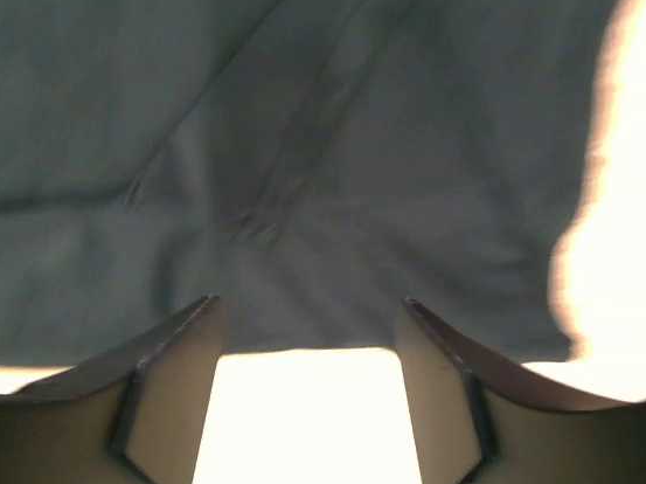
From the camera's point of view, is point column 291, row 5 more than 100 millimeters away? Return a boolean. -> true
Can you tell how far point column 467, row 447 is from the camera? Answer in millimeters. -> Its depth is about 75 millimeters.
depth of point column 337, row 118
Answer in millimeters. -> Point column 337, row 118 sits about 205 millimeters away.
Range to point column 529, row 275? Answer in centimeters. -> 23.9 centimeters.
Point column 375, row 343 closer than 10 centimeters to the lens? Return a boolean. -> false
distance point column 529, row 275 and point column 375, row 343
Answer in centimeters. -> It's about 9.0 centimeters.
